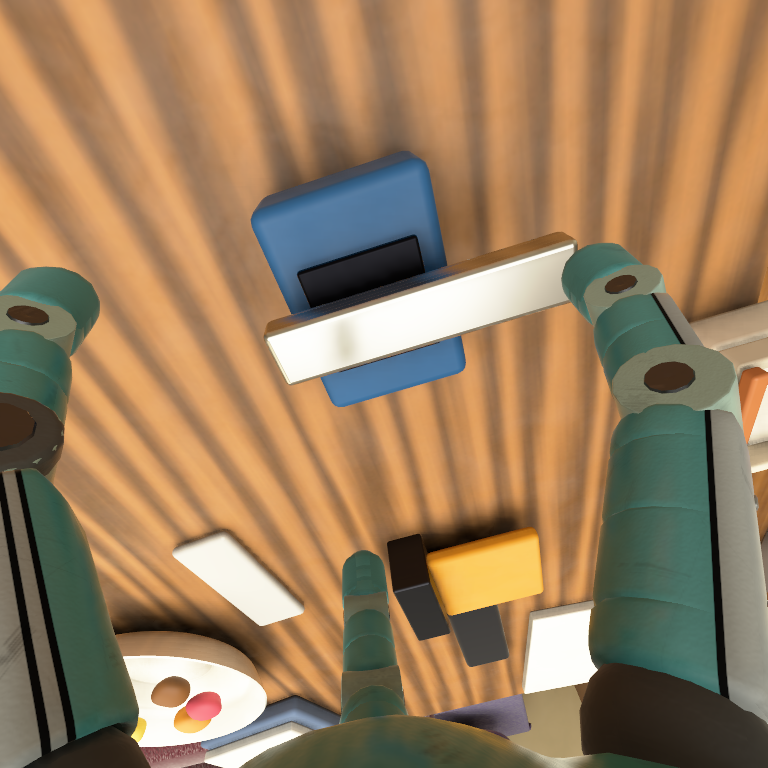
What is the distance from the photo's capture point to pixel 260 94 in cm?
22.6

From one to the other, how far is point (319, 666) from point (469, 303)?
2.107ft

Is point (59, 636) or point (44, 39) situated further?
point (44, 39)

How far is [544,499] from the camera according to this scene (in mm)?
455

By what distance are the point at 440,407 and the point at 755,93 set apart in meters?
0.288

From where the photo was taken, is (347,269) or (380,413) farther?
(380,413)

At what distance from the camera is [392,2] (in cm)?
21.0

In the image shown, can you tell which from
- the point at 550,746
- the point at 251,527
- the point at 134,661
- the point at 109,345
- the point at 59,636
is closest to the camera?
the point at 59,636

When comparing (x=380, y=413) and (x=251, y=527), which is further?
(x=251, y=527)

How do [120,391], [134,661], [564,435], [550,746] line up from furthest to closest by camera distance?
[550,746] → [134,661] → [564,435] → [120,391]

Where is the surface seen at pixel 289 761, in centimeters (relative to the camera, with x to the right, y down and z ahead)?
(-0.6, 2.5, 2.7)

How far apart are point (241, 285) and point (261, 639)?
0.506m

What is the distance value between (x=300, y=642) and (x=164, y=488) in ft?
1.118

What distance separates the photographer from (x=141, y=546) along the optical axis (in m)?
0.427

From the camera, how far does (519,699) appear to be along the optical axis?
2.024m

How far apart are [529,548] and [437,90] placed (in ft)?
1.346

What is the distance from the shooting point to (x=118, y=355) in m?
0.304

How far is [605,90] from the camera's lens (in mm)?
242

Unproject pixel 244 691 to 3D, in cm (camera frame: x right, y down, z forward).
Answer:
(-20.0, 44.2, 59.2)

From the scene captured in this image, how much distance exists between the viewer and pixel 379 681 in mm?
120

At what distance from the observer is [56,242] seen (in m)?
0.257

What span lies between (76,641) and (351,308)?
0.182m

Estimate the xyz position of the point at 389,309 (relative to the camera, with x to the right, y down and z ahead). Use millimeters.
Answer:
(3, -39, 215)
